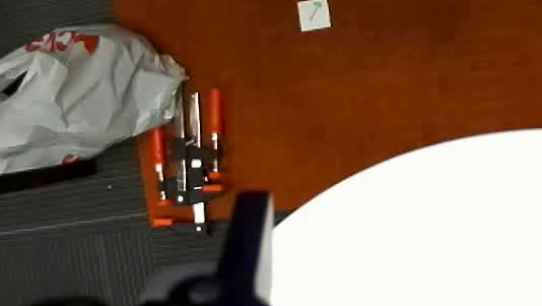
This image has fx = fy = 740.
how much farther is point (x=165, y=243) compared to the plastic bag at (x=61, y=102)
~21.6 cm
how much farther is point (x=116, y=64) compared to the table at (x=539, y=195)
~77.5 cm
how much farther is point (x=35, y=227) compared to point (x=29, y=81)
~38.7 cm
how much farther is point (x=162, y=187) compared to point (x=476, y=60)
~18.4 cm
